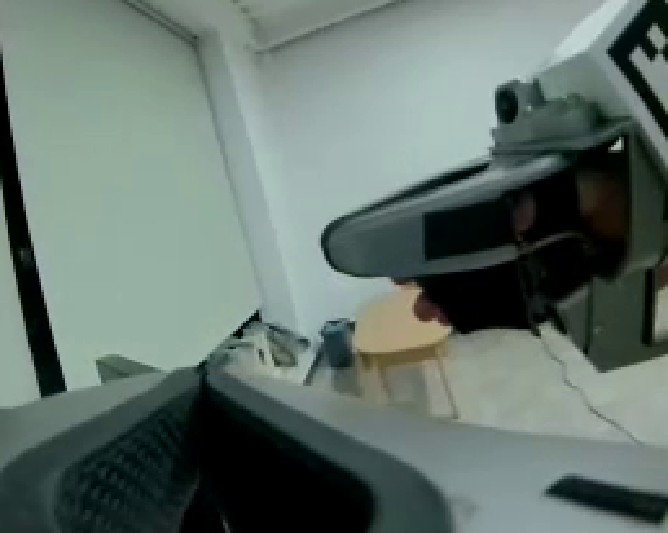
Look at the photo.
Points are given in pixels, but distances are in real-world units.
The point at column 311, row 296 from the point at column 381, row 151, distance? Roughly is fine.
139 cm
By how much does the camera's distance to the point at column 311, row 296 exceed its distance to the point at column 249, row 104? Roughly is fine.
41 cm
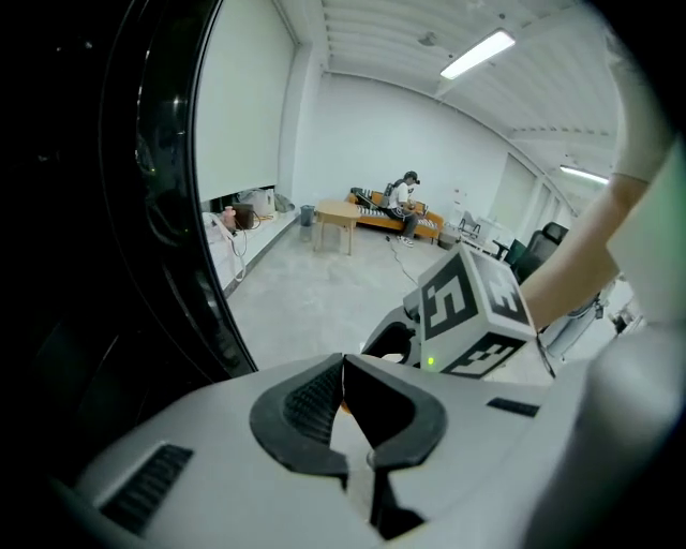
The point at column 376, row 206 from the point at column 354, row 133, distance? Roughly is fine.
140 cm
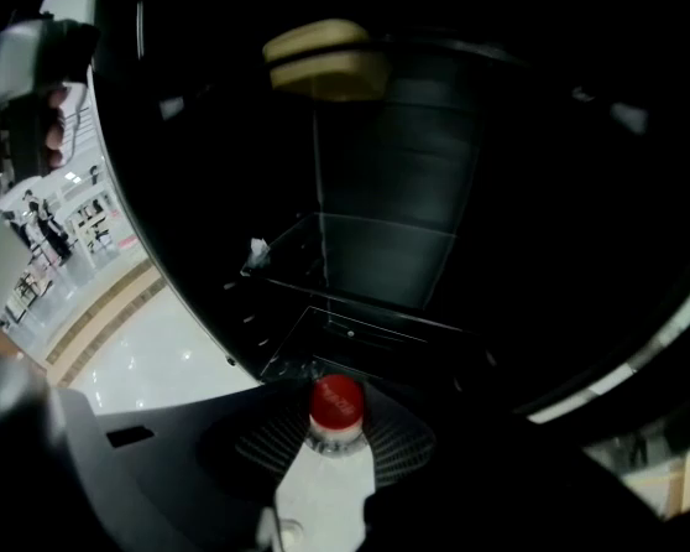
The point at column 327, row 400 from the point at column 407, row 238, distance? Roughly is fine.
34 cm
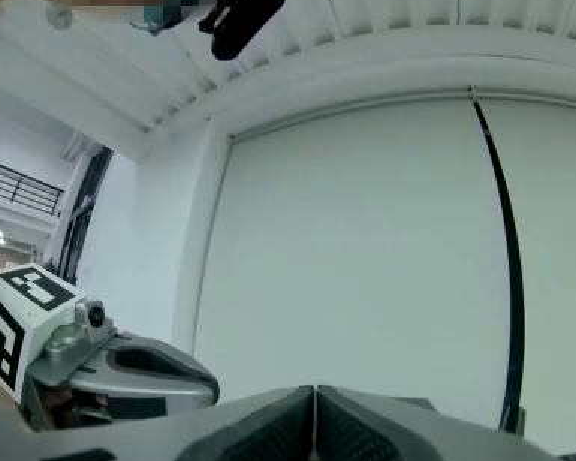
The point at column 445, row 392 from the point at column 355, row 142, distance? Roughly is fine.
142 cm
